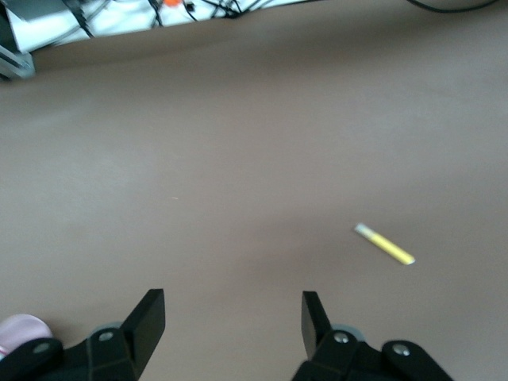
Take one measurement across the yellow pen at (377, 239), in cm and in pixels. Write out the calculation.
True span ≈ 13.8 cm
Edges: (356, 225), (412, 263)
Apparent span = √((412 − 356)² + (263 − 225)²) = 68 px
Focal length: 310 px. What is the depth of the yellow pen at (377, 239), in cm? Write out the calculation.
Distance = focal length × true span ÷ apparent span = 310 × 13.8 ÷ 68 = 62.9 cm
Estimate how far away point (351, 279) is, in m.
0.59
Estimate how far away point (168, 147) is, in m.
0.55
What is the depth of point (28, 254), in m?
0.52
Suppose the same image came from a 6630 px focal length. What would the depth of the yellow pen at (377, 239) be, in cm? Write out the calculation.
Distance = focal length × true span ÷ apparent span = 6630 × 13.8 ÷ 68 = 1345.5 cm
